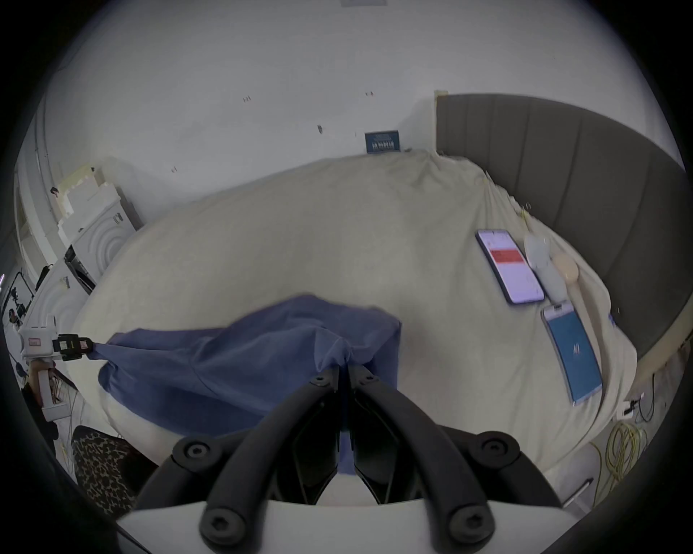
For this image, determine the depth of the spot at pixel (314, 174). 75.7 centimeters
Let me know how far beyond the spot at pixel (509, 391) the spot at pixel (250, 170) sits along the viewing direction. 83.2 centimeters
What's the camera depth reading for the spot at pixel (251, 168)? 98.2 centimeters
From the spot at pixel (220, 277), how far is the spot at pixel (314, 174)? 57.8 centimeters
